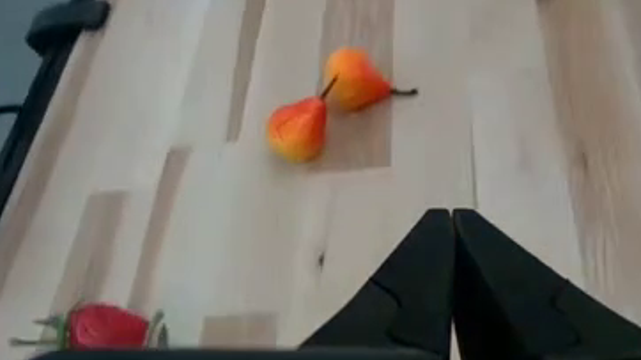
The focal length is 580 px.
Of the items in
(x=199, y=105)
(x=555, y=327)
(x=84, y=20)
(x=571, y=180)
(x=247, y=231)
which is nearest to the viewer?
(x=555, y=327)

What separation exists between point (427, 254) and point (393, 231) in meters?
0.201

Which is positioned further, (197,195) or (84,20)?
(84,20)

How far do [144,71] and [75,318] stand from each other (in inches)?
6.92

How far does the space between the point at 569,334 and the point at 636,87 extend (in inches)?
10.50

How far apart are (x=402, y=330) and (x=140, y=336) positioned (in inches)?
9.79

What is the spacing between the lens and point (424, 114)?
31.1 cm

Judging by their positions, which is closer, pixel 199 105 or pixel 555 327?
pixel 555 327

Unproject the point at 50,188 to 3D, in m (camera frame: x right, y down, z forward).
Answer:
(-0.157, 0.004, 0.364)

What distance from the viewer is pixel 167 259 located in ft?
1.029

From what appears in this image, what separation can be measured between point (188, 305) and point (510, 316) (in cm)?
25.1

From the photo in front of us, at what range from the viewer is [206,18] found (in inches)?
15.90

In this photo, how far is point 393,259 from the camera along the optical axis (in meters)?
0.082

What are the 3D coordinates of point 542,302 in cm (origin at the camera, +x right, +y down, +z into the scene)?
(2.7, 1.5, 6.7)

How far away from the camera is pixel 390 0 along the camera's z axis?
0.362m

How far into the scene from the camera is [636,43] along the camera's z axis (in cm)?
29.2

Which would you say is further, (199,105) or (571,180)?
(199,105)

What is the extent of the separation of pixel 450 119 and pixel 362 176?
0.186 feet

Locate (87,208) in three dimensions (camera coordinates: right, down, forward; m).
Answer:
(-0.130, 0.015, 0.347)

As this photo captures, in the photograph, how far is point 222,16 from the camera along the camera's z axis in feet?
1.313

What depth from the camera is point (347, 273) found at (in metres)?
0.279

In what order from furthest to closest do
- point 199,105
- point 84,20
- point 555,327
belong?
1. point 84,20
2. point 199,105
3. point 555,327

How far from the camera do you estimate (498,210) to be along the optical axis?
0.271 meters
